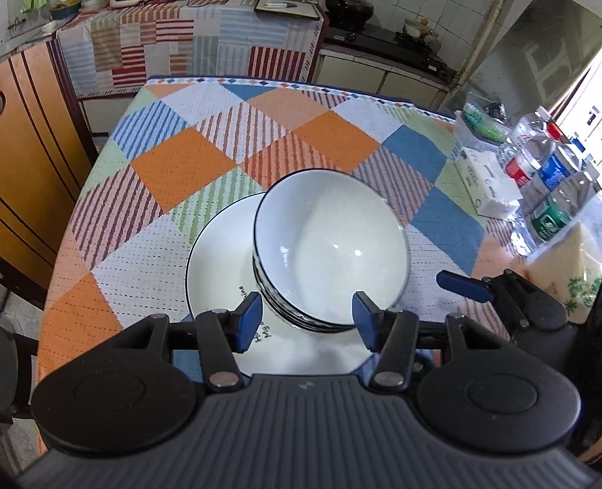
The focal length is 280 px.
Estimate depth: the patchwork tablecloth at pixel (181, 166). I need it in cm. Close to 36 centimetres.
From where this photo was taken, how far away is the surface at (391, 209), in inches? Close to 9 inches.
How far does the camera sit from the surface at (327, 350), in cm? 25 centimetres.
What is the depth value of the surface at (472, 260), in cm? Around 38 centimetres.
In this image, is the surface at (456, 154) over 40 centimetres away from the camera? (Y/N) Y
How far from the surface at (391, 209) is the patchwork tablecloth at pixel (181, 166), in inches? That's roughly 12 inches.
